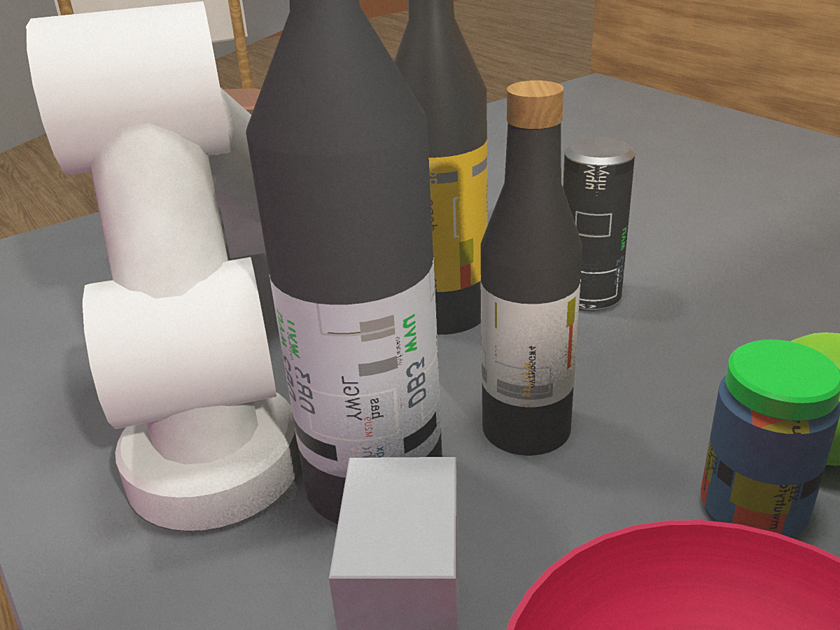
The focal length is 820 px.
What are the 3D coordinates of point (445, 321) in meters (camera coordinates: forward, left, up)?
(0.651, -0.020, -0.005)

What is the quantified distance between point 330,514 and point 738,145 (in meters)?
0.732

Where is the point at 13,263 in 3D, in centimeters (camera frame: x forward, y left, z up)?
(80.4, 40.0, 5.1)

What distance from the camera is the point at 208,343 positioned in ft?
1.446

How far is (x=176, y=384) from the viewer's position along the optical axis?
443 mm

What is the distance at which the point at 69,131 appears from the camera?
43.1 cm

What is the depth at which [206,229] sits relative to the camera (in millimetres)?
460

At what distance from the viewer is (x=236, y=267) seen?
46.5cm

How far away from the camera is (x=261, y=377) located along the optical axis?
0.457m

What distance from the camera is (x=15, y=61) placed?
343.3 centimetres

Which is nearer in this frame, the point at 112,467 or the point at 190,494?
the point at 190,494

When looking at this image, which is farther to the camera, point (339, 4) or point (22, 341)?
point (22, 341)

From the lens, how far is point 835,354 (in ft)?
1.574

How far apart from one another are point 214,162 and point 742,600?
386mm

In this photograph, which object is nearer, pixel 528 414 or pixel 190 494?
pixel 190 494

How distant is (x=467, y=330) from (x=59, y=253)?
43.5 centimetres

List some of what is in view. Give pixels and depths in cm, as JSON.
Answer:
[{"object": "jar", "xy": [771, 436], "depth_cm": 41.8}, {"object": "can", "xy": [600, 214], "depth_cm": 62.6}]

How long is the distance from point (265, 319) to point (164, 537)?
243 mm
